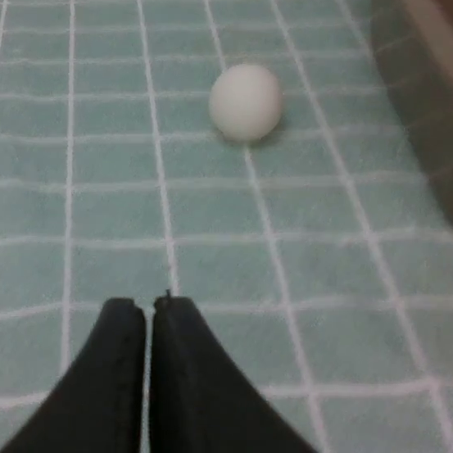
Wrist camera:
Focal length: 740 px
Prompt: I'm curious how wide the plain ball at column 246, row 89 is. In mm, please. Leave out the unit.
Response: 38

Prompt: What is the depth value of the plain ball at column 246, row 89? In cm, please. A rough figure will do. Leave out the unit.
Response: 38

